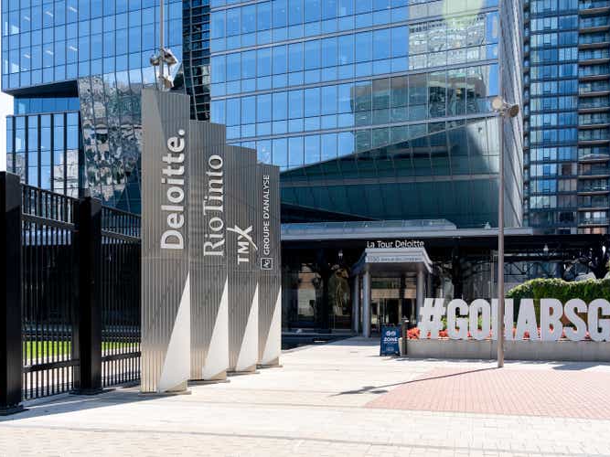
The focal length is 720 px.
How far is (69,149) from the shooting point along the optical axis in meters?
66.3

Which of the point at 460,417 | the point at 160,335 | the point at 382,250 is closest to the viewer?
the point at 460,417

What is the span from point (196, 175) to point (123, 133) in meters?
42.9

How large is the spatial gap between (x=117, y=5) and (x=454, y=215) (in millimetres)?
34253

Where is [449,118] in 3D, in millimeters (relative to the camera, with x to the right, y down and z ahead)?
(8986, -6852, 44682)

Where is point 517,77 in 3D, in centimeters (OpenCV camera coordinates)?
(2261, -1612, 7655)

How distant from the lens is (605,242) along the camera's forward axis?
137ft

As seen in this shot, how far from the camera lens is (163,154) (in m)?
16.5

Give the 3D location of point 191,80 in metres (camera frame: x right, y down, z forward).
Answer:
(-8.88, -11.56, 56.26)

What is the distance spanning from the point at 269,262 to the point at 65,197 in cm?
979

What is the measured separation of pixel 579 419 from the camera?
1289cm

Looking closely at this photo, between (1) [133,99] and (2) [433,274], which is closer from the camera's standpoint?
(2) [433,274]

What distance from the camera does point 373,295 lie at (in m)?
46.9

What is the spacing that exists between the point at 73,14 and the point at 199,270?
51.8m

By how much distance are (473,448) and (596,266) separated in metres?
36.6

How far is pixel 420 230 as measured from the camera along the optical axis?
4459cm

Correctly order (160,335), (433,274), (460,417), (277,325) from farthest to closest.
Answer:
(433,274) > (277,325) > (160,335) > (460,417)

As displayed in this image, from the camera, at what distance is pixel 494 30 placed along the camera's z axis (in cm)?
4424

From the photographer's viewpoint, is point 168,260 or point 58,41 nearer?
point 168,260

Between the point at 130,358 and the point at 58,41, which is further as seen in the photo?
the point at 58,41

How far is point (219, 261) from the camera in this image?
63.3 ft

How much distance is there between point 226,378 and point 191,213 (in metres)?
4.57

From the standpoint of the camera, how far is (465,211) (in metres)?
46.8
